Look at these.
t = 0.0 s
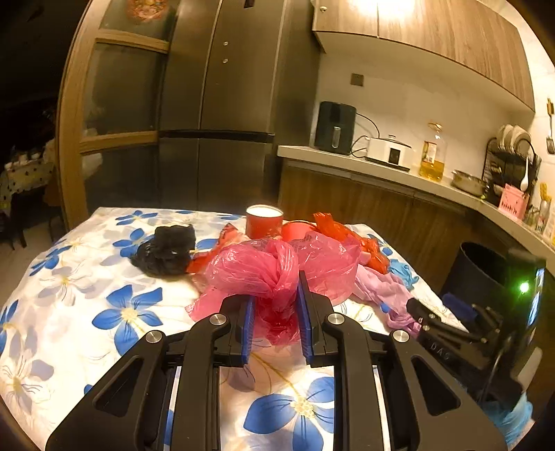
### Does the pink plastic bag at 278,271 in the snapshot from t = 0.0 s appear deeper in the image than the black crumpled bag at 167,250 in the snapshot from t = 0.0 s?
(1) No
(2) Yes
1

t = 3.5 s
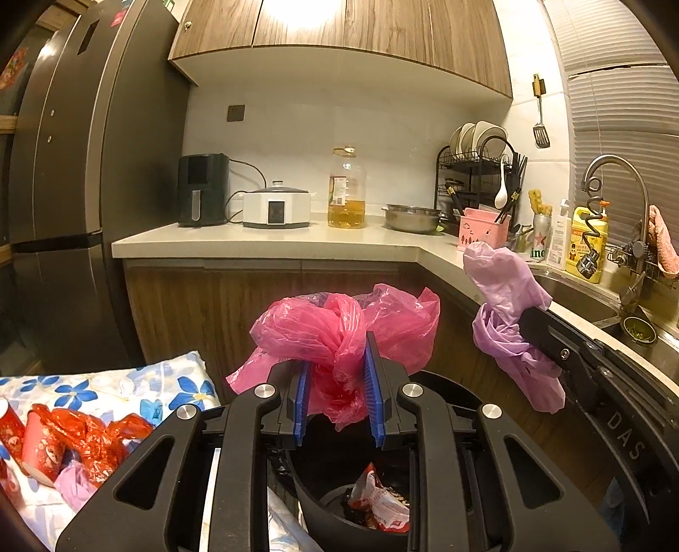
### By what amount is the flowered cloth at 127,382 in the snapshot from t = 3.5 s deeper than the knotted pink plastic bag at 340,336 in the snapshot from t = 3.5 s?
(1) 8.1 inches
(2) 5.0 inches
1

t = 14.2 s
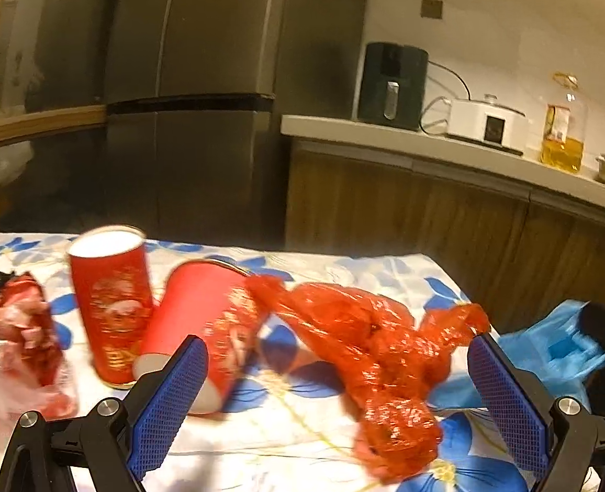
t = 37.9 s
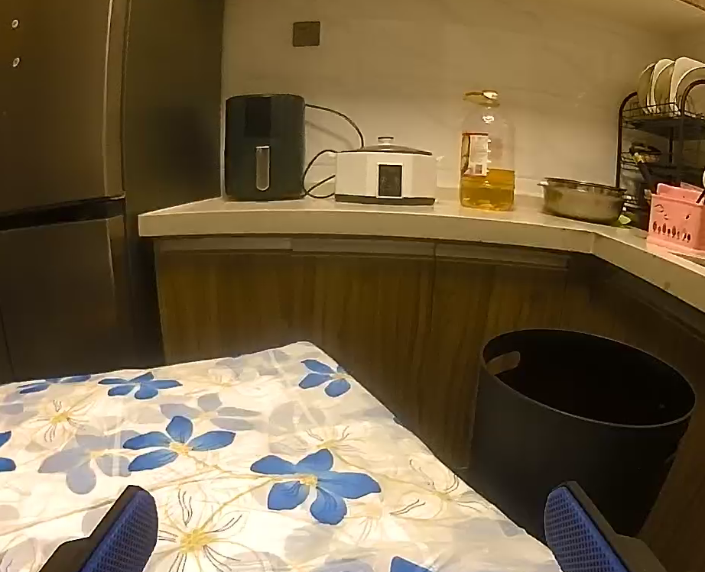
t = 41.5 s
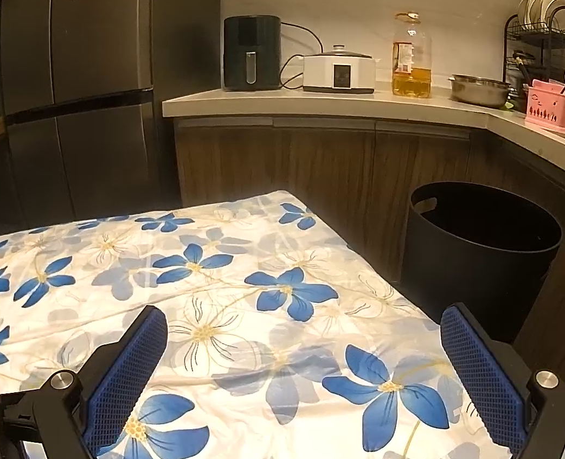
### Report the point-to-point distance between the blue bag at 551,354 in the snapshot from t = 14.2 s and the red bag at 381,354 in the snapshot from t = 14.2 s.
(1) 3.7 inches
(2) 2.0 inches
1

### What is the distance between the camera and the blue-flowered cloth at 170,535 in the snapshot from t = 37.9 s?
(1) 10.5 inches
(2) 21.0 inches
1

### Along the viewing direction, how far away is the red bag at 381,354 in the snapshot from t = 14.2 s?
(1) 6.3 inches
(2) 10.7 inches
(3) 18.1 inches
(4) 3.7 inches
1

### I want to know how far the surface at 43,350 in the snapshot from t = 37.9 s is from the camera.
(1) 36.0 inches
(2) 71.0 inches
1

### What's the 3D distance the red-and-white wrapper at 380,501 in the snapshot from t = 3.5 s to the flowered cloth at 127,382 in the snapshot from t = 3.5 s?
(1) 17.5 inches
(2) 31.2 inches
1

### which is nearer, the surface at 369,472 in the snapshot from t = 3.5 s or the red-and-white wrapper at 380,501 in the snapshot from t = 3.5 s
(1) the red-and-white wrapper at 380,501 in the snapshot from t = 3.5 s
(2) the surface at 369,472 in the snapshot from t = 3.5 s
1

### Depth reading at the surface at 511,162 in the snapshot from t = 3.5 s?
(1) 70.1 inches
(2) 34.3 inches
2

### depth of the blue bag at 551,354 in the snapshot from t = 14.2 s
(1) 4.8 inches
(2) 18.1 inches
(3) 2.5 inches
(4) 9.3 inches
1

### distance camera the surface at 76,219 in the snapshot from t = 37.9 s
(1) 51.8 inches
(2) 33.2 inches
2

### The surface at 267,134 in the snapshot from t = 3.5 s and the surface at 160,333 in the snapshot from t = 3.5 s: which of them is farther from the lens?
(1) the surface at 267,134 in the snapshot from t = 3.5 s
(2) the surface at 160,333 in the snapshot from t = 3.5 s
1

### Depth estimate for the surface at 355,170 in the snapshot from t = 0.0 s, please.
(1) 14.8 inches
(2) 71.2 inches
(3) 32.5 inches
3

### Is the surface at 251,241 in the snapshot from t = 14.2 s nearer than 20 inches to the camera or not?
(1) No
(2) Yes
1

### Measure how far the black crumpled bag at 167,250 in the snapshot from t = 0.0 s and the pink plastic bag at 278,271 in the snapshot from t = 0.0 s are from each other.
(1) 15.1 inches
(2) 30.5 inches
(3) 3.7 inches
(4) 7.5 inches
4

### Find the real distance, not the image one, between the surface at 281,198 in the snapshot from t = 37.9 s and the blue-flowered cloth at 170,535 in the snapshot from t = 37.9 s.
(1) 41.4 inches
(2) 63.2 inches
1

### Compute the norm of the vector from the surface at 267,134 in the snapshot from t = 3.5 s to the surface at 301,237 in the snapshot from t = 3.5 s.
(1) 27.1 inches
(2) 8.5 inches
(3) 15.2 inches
1

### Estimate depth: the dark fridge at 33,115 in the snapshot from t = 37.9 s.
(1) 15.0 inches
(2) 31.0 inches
2

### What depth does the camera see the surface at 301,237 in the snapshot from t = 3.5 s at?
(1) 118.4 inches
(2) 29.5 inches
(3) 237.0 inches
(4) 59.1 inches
2

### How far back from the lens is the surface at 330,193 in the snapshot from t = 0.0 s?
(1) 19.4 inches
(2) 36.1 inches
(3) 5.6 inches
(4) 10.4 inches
2

